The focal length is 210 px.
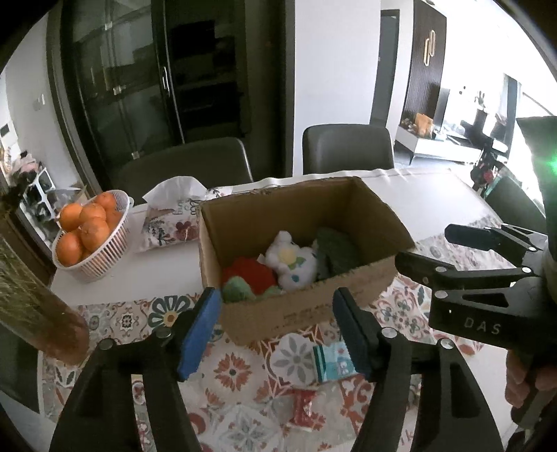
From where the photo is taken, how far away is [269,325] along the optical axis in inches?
9.34

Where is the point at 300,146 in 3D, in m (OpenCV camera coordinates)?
(0.169, -0.629, 1.395)

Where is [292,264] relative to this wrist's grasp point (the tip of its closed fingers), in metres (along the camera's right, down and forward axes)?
(0.024, 0.007, 0.182)

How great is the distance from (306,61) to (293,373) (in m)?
1.43

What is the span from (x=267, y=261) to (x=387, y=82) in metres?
3.09

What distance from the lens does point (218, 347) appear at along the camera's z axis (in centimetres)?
28.2

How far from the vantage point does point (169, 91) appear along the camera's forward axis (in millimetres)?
975

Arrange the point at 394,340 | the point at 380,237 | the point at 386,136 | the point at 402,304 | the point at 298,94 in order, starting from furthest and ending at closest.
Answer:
the point at 298,94
the point at 386,136
the point at 402,304
the point at 380,237
the point at 394,340

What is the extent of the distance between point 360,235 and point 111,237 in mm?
469

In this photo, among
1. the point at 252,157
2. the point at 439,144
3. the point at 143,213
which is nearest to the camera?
the point at 143,213

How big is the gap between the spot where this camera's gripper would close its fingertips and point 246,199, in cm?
17.3

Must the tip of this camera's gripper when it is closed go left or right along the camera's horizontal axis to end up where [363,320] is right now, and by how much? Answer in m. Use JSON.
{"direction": "right", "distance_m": 0.042}

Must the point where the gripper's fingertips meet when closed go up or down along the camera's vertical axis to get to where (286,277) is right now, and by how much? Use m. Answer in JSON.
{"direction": "down", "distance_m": 0.025}

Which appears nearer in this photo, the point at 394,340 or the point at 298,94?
the point at 394,340

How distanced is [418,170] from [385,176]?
0.20 meters

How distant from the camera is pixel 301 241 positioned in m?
0.37

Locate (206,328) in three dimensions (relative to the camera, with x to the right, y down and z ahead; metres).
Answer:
(-0.036, 0.048, 0.100)

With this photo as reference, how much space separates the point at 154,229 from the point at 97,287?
0.653 ft

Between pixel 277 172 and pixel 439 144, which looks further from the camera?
pixel 439 144

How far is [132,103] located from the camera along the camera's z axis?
37.28 inches

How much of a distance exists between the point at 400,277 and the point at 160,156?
0.64m

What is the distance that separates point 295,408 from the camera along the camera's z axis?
0.21 metres

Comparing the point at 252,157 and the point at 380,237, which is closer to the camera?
the point at 380,237

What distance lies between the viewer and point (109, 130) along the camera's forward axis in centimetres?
100.3

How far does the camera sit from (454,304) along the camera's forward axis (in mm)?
74

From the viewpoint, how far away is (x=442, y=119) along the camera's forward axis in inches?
82.07

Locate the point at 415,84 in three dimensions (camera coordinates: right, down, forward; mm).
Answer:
(1752, -1903, 1733)
